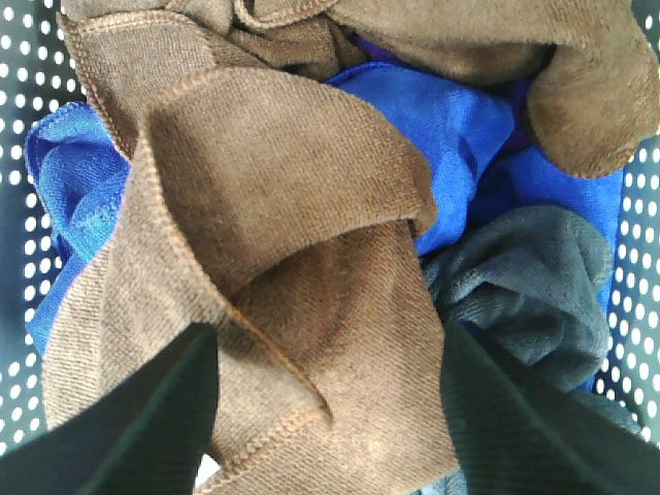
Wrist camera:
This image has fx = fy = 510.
Measured left/right from the fingertips, the perforated grey basket at (26, 84) sits twelve centimetres to the left.
In the wrist camera image, pointing straight at the brown towel at (279, 259) requires the gripper to move up.
The forward distance from the fingertips along the gripper's axis to the brown towel at (279, 259) is three centimetres.
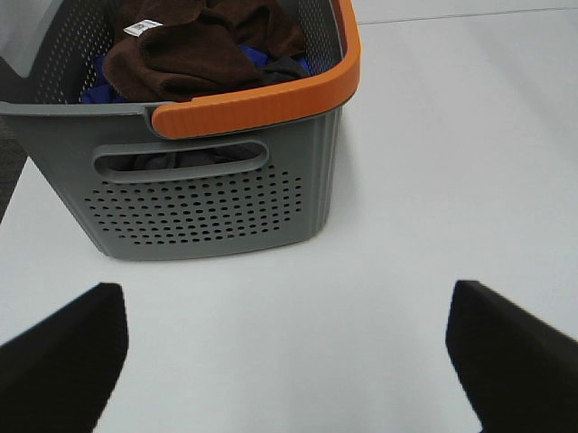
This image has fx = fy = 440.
Measured left/right from the fingertips, the orange-rimmed grey basket at (209, 207) sits six centimetres to the left.
In the wrist camera image, pointing straight at the brown towel at (191, 54) requires the gripper to move up.
The forward distance from the fingertips along the gripper's axis to the orange-rimmed grey basket at (209, 207) is twenty-three centimetres.
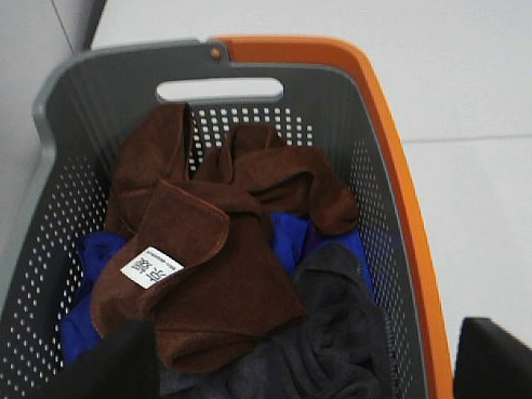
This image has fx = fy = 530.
Measured left/right from the fingertips, the towel at (210, 274) sits six centimetres to the left.
In the wrist camera image, pointing straight at the dark grey cloth at (286, 391) requires the gripper to move down.
The forward distance from the fingertips along the gripper's axis to the dark grey cloth at (286, 391) is twenty centimetres.
